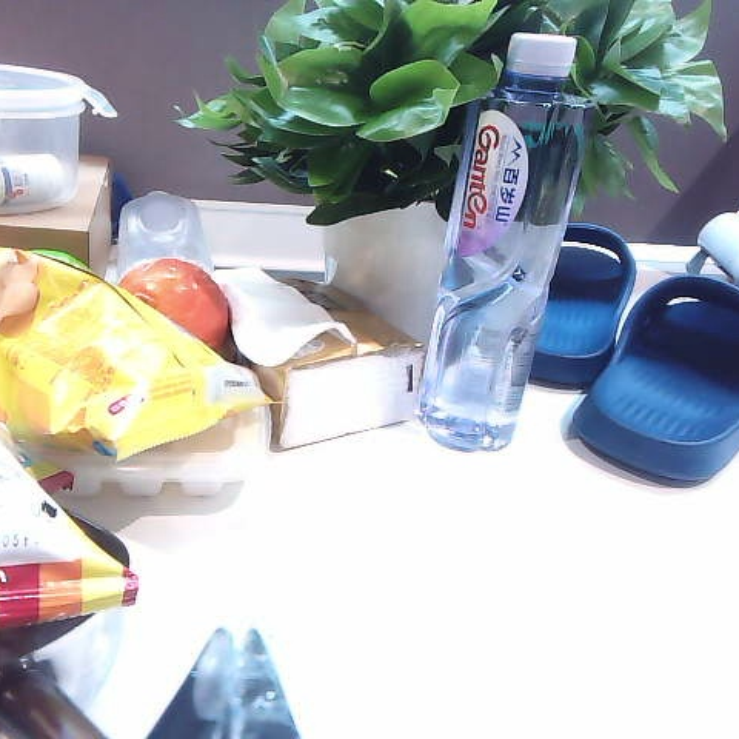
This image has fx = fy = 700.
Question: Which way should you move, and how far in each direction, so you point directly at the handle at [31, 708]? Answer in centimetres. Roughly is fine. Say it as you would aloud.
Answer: seven centimetres to the left; eleven centimetres down

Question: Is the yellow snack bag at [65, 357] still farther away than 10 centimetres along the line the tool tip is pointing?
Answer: yes

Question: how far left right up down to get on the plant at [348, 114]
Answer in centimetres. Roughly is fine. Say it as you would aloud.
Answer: three centimetres to the right; zero centimetres up

